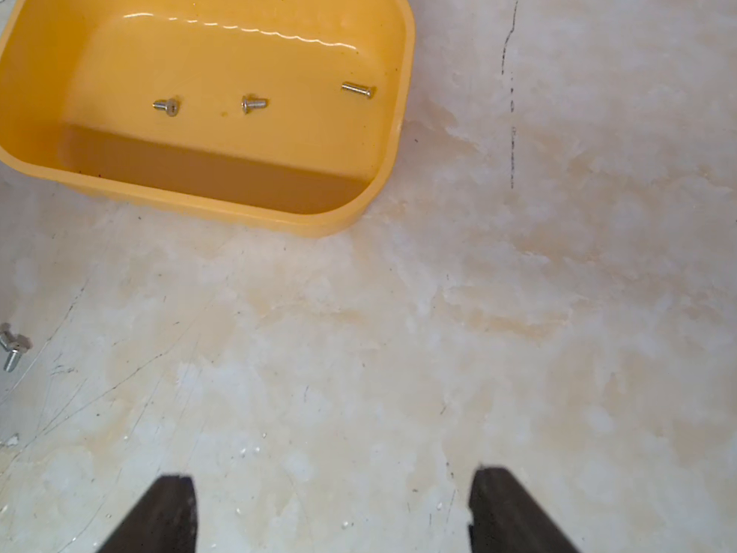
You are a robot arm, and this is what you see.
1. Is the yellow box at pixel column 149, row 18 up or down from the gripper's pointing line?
Up.
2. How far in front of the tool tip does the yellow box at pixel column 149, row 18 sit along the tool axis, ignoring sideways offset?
Approx. 33.7 centimeters.
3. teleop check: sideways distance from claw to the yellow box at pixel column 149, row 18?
13.3 centimeters left.
